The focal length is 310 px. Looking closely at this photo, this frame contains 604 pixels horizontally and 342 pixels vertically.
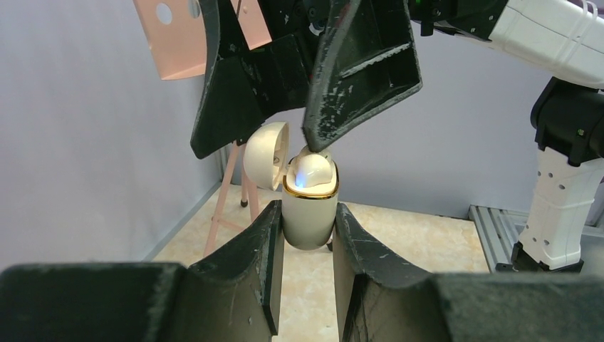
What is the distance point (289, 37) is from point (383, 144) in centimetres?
64.4

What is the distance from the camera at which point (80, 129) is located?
1.677 feet

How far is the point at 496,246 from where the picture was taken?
0.702 meters

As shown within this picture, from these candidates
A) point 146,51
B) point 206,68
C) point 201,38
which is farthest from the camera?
point 146,51

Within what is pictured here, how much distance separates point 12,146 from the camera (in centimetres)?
41.9

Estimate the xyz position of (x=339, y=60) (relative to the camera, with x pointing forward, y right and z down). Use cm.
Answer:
(13.8, 1.5, -5.0)

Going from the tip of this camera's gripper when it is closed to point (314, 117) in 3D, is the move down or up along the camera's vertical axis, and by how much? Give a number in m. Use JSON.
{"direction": "up", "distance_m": 0.041}

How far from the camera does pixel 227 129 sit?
203 millimetres

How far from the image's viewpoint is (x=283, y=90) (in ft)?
0.735

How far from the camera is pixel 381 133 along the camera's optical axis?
0.795 m

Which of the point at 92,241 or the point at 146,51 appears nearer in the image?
the point at 92,241

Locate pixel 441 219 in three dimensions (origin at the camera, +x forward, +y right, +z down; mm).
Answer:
(787, 344, 125)

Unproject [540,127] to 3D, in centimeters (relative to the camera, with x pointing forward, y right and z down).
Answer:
(39.5, 30.3, -5.6)

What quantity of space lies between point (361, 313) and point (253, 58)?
19.8cm

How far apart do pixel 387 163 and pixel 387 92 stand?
690mm

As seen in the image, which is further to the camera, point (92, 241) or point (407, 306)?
point (92, 241)

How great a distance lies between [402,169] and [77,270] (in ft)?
2.774

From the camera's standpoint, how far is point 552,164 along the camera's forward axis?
398mm

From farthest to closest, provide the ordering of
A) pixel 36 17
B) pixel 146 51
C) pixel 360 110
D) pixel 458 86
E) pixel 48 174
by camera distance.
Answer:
pixel 458 86 > pixel 146 51 > pixel 48 174 > pixel 36 17 > pixel 360 110

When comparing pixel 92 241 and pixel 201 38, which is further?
pixel 92 241

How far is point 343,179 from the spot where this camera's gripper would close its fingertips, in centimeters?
74.7

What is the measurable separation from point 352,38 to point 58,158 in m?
0.536

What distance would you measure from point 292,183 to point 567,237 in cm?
50.5

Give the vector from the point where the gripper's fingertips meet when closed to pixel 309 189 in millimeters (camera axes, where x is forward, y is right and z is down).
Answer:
(-34, 1, -13)

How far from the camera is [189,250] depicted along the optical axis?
0.694 metres

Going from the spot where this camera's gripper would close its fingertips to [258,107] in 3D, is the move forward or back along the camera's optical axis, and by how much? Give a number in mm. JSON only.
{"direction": "forward", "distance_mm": 75}

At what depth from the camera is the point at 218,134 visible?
19.7 centimetres
